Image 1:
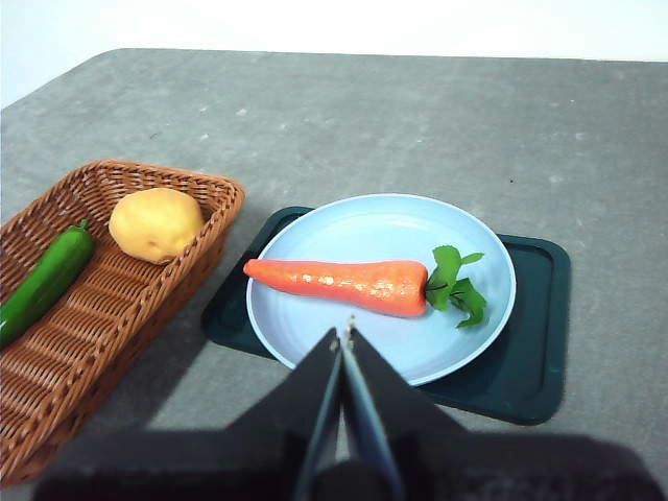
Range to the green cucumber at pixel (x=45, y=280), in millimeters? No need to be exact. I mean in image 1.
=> The range from the camera to the green cucumber at pixel (x=45, y=280) is 397 mm.
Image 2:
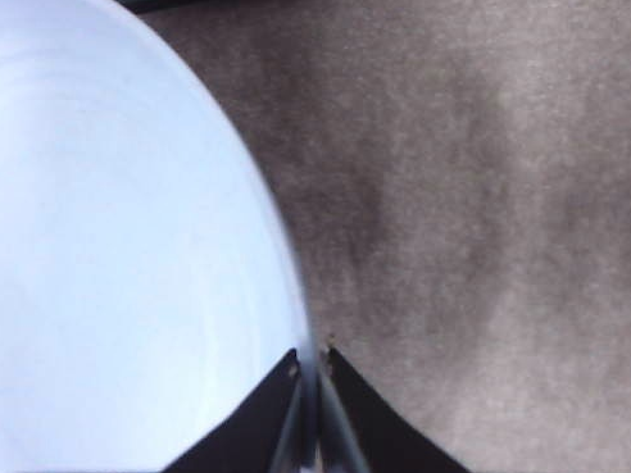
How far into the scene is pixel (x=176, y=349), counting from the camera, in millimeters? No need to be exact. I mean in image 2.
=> From the lens, pixel (x=176, y=349) is about 168 mm away.
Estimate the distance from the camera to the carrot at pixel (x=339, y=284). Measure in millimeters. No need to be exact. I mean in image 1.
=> Looking through the camera, the carrot at pixel (x=339, y=284) is about 343 mm away.
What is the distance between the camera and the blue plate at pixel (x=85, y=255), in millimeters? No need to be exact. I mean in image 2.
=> The blue plate at pixel (x=85, y=255) is at a depth of 177 mm.
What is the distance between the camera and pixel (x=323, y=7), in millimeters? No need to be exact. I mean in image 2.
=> Judging by eye, pixel (x=323, y=7) is 225 mm from the camera.
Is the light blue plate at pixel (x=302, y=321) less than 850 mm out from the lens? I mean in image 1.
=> Yes.
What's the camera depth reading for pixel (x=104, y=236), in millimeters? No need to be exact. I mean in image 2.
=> The camera sees pixel (x=104, y=236) at a depth of 174 mm.
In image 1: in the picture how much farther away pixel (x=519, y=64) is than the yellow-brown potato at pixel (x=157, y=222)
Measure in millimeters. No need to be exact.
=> The camera's distance to pixel (x=519, y=64) is greater than its distance to the yellow-brown potato at pixel (x=157, y=222) by 270 mm.
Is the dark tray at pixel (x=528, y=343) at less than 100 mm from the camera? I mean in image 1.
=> No.
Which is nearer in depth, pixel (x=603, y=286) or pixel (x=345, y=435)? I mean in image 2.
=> Checking pixel (x=603, y=286) against pixel (x=345, y=435), the one with less depth is pixel (x=345, y=435).
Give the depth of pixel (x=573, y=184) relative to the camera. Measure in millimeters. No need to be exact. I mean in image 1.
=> The distance from the camera to pixel (x=573, y=184) is 453 mm.
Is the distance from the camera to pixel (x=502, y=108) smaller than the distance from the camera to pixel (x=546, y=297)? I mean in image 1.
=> No.
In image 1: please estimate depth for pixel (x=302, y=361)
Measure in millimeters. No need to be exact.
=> Pixel (x=302, y=361) is at a depth of 106 mm.
